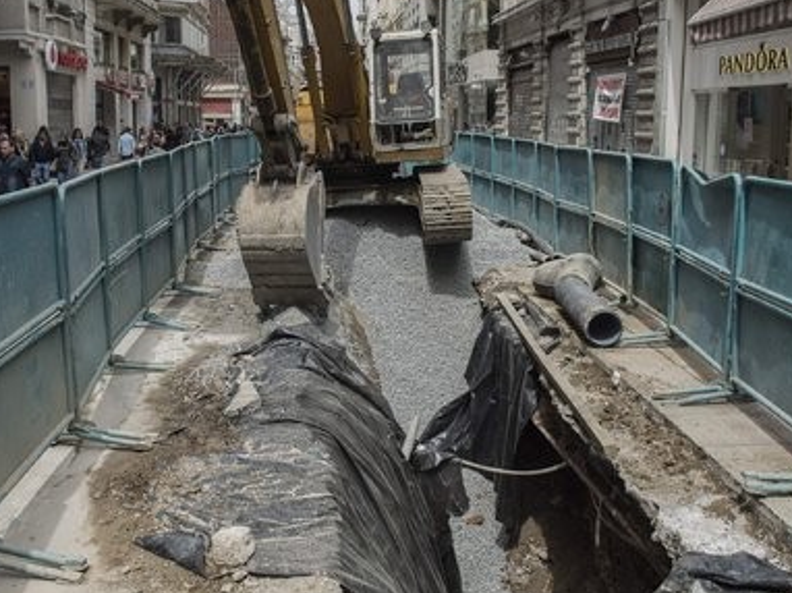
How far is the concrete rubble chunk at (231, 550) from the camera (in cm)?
409.8
